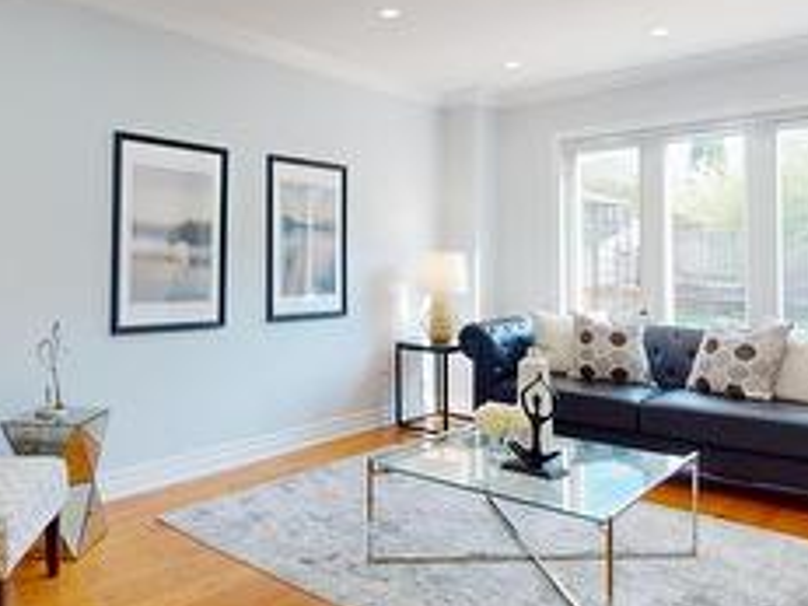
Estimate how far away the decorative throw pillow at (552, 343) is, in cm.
459.0
